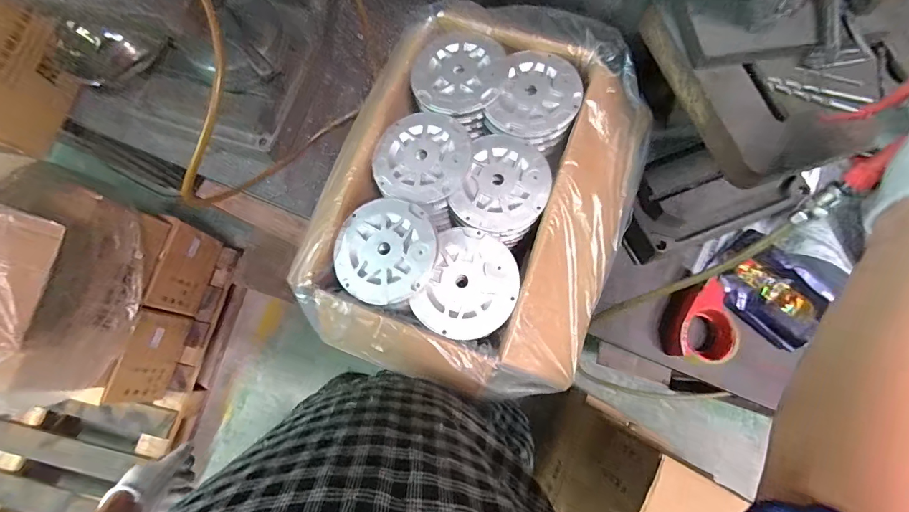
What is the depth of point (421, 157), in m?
0.551
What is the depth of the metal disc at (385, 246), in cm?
52.4
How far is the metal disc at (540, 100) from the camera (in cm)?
56.6
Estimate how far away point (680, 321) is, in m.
0.638
